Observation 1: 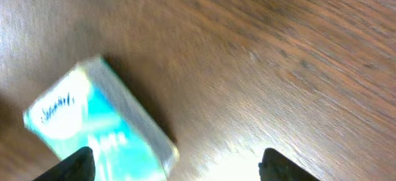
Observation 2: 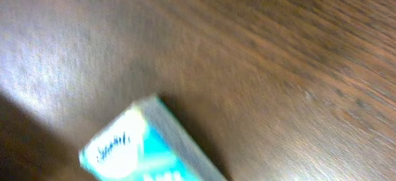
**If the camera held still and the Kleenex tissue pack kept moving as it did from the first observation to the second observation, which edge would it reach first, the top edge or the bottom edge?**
The bottom edge

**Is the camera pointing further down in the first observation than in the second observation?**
Yes

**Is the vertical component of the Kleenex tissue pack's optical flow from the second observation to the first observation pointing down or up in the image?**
Up

